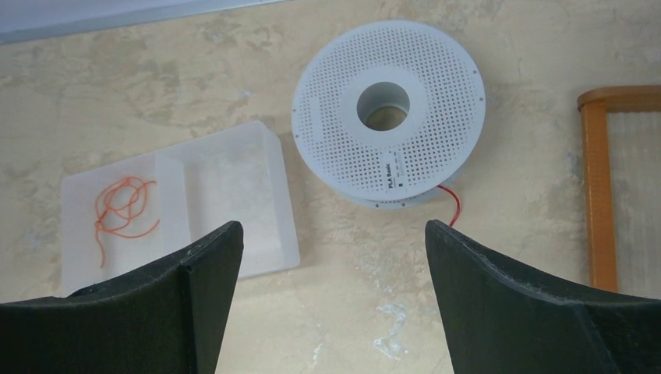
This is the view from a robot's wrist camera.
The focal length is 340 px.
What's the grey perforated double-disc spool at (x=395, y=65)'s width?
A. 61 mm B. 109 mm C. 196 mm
C
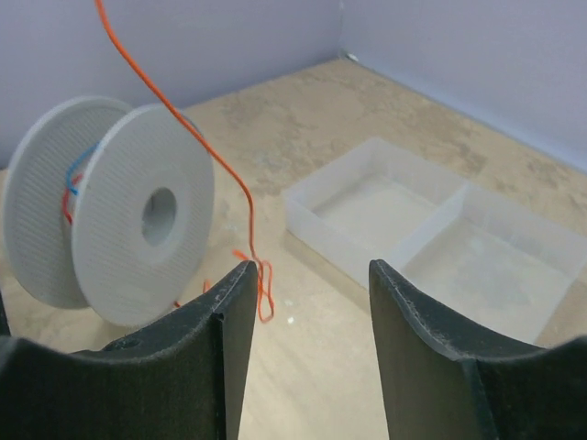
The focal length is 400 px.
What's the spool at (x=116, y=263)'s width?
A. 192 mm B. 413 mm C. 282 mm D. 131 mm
A
